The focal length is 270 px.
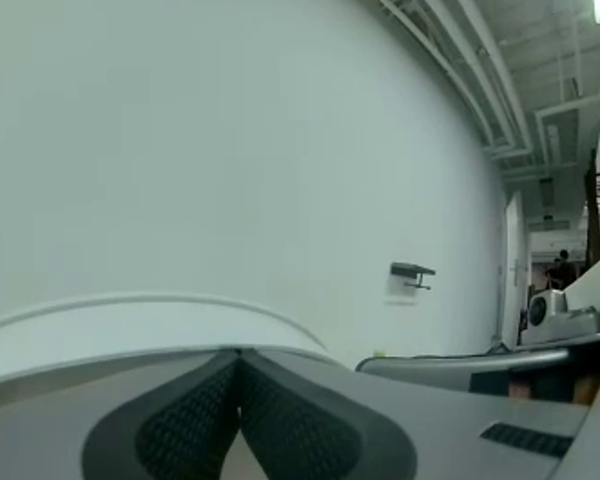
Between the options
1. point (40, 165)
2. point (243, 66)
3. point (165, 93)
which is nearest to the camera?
point (40, 165)

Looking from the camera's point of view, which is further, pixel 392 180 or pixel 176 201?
pixel 392 180

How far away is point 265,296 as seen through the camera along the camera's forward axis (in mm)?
746

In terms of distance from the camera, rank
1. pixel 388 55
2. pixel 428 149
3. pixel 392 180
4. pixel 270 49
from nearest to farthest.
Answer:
pixel 270 49
pixel 392 180
pixel 388 55
pixel 428 149

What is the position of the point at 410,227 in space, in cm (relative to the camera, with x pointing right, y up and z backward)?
(54.4, 5.7, -135.6)

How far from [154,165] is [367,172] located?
2.711 feet

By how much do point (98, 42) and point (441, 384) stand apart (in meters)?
0.795

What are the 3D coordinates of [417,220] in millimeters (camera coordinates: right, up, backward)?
(609, 95, -1416)

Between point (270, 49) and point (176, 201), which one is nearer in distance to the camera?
point (176, 201)

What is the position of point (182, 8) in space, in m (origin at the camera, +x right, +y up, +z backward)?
(-0.298, 0.657, -0.565)

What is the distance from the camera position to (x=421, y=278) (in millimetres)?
1316

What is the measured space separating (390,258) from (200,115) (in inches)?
37.74

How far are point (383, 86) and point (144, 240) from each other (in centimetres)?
132.2

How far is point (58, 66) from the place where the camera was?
1.211ft

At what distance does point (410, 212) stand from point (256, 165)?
3.022 ft

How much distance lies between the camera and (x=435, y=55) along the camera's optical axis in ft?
5.215

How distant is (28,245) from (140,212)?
0.241 m

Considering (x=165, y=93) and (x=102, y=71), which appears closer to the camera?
(x=102, y=71)

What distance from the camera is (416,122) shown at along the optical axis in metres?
1.503

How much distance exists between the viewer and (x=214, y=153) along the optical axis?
641 millimetres

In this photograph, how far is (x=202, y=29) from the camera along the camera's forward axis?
2.001 ft

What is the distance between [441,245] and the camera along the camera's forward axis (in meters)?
1.652

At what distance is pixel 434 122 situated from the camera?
1717 mm
